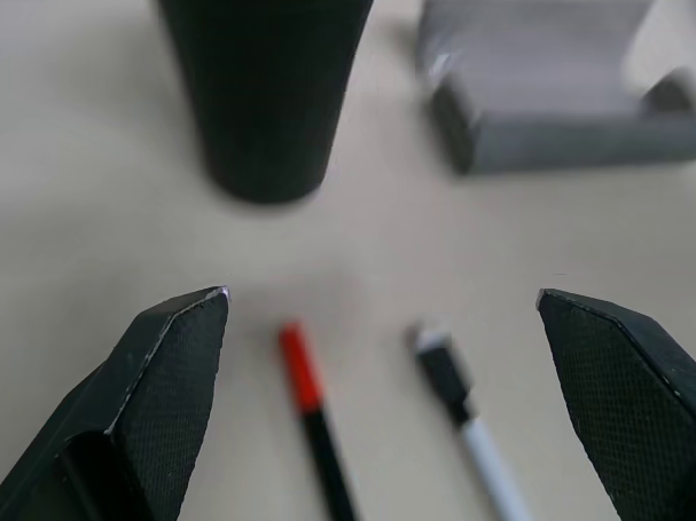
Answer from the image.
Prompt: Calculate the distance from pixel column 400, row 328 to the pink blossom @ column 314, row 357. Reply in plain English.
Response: I can't find the pink blossom in this picture.

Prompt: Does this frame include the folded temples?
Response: no

